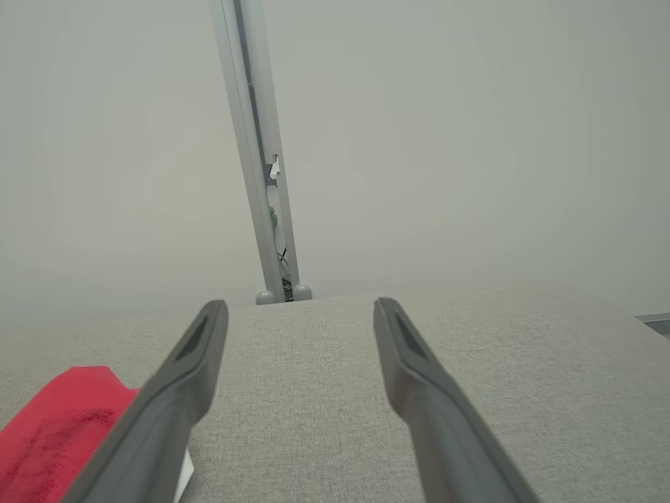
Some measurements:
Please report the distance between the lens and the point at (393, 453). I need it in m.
0.229 metres.
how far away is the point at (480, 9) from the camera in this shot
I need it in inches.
22.4 inches.
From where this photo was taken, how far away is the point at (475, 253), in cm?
73.3 centimetres.
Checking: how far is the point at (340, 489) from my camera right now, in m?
0.208 metres.
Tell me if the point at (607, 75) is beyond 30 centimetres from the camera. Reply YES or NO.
YES.
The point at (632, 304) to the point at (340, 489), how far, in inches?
33.4 inches.
